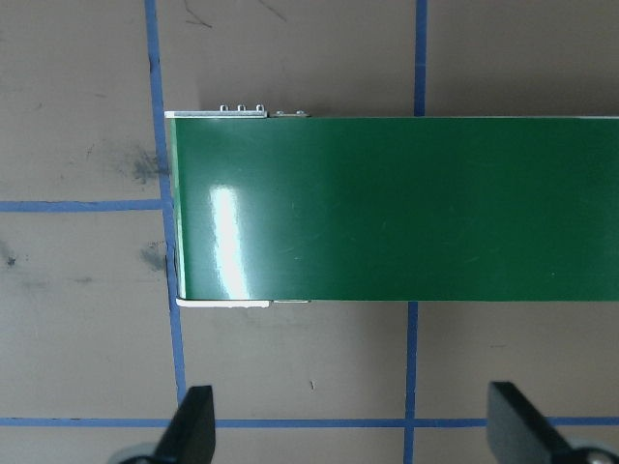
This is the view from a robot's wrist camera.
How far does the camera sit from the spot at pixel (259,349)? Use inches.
18.2 inches
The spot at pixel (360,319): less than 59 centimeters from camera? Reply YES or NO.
YES
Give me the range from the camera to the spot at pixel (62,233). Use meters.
0.444 meters
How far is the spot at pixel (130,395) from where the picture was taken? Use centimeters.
47.6 centimeters
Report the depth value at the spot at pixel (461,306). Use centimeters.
44.9 centimeters
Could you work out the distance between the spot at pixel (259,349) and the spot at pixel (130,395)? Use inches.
5.9 inches
